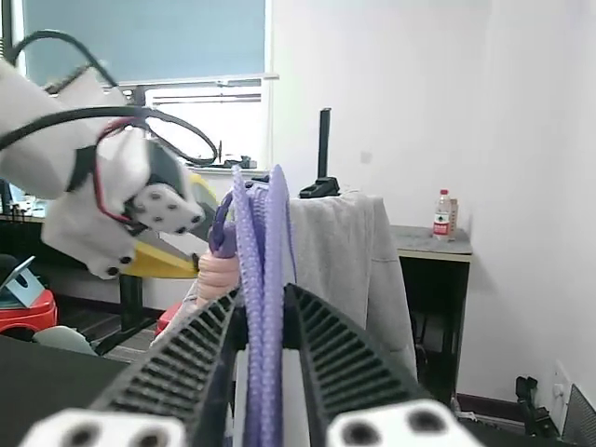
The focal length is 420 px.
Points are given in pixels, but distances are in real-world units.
distance between the spot at (x=428, y=334) and the spot at (x=523, y=46) - 1.0m
the spot at (x=354, y=93) depth (from camera) - 1.8m
the spot at (x=523, y=46) camera depth - 1.2m
distance camera to the spot at (x=566, y=333) - 1.0m
the spot at (x=124, y=196) distance to camera - 0.2m
the spot at (x=460, y=38) depth from viewpoint - 1.5m
